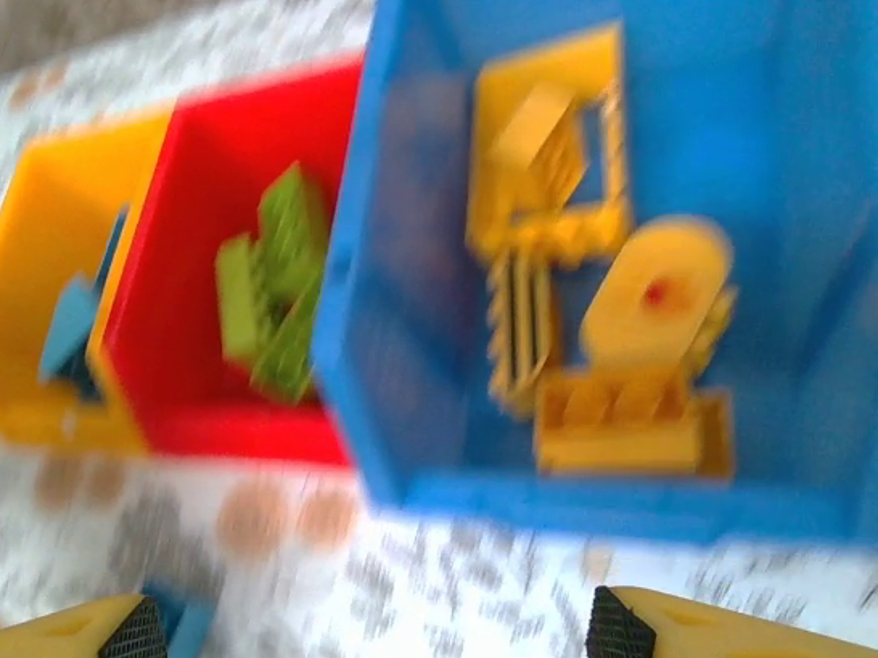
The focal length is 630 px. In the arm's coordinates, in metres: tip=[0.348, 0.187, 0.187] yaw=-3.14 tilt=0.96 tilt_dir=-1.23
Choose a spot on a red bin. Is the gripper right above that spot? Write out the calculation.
Red bin: pixel (235, 427)
Going straight down, the gripper lands at: (568, 653)
Offset right in the picture ≈ -0.123 m
Offset up in the picture ≈ 0.096 m
Picture right, in the arm's axes = (cos(yaw), sin(yaw)) = (cos(-3.14), sin(-3.14)) = (-1.000, -0.002)
Picture up, in the arm's axes = (-sin(yaw), cos(yaw)) = (0.002, -1.000)
Move = offset right × picture right + offset up × picture up = -0.123 × (-1.000, -0.002) + 0.096 × (0.002, -1.000) = (0.123, -0.096) m
Goal = tip + move = (0.348, 0.187) + (0.123, -0.096) = (0.471, 0.091) m
Length of the move = √(0.123² + (-0.096)²) = 0.156 m
Lined up (within 0.02 m)? 0.156 ≥ 0.02, so no
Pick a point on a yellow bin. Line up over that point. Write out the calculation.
Yellow bin: pixel (18, 269)
Going straight down, the gripper lands at: (568, 653)
Offset right in the picture ≈ -0.268 m
Offset up in the picture ≈ 0.210 m
Picture right, in the arm's axes = (cos(yaw), sin(yaw)) = (cos(-3.14), sin(-3.14)) = (-1.000, -0.002)
Picture up, in the arm's axes = (-sin(yaw), cos(yaw)) = (0.002, -1.000)
Move = offset right × picture right + offset up × picture up = -0.268 × (-1.000, -0.002) + 0.210 × (0.002, -1.000) = (0.268, -0.209) m
Goal = tip + move = (0.348, 0.187) + (0.268, -0.209) = (0.616, -0.022) m
Length of the move = √(0.268² + (-0.209)²) = 0.340 m
Lined up already (within 0.02 m)? 0.340 ≥ 0.02, so no
